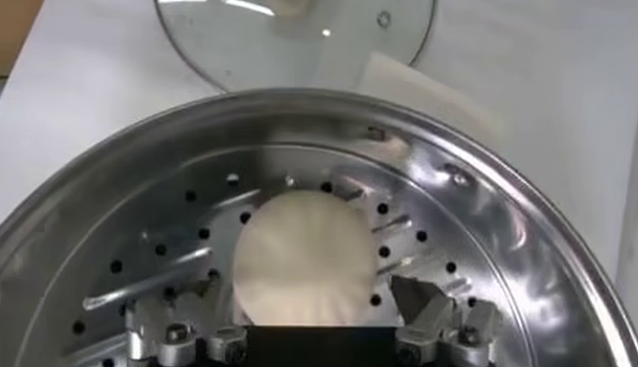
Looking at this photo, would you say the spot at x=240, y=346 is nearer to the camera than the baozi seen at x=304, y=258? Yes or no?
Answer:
Yes
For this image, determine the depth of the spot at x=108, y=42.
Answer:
40.3 centimetres
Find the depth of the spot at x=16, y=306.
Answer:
20.2 centimetres
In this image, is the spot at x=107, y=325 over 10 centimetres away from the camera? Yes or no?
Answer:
Yes
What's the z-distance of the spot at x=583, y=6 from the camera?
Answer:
49.2 centimetres
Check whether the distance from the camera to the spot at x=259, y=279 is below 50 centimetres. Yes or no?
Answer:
Yes
